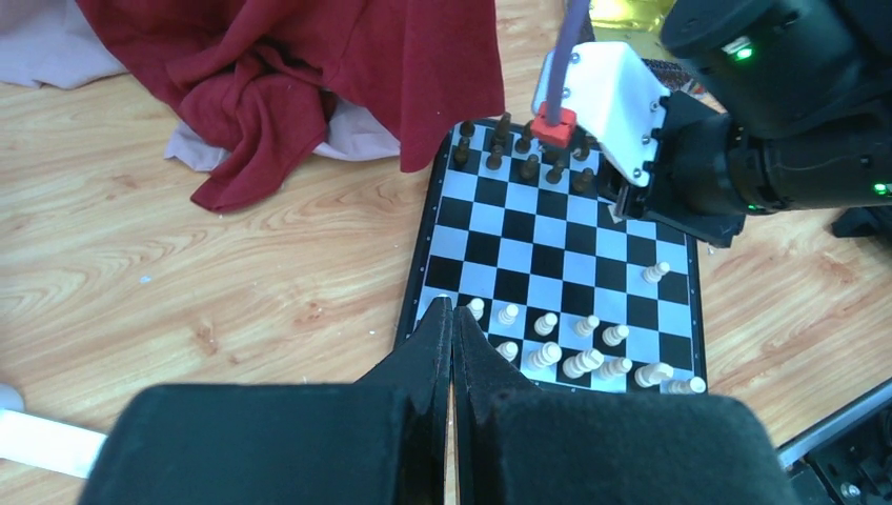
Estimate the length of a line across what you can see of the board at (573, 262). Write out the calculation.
True size ≈ 27.9 cm
Endpoints: (420, 228), (699, 290)
Size in pixels = √((699 - 420)² + (290 - 228)²) = 286 px
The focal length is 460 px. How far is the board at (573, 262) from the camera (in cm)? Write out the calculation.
Distance = focal length × true size / size in pixels = 460 × 27.9 / 286 = 44.9 cm
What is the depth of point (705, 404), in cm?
3.4
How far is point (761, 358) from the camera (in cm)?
43.8
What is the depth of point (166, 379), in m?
0.364
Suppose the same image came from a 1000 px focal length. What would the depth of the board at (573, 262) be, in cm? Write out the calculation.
Distance = focal length × true size / size in pixels = 1000 × 27.9 / 286 = 97.6 cm
